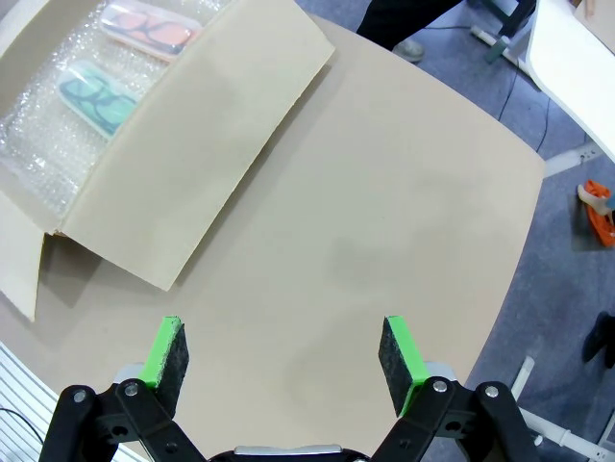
Tell me: the spot at pixel (x=82, y=192) or the spot at pixel (x=61, y=269), which is nearer the camera? Answer: the spot at pixel (x=82, y=192)
How much distance lies between the pink case located at (x=152, y=28) and the green case located at (x=95, y=95), point to point? Answer: 0.112 m
Need the closer of the spot at pixel (x=406, y=298) and the spot at pixel (x=554, y=345) to the camera. Answer: the spot at pixel (x=406, y=298)
What is the distance between the camera and the green case located at (x=95, y=95)? Answer: 0.353 m
For this image, determine the depth of the pink case located at (x=152, y=28). Answer: 0.356 m
How far away does the spot at pixel (x=360, y=214) sit from the point where this was shot? Answer: 0.383 m
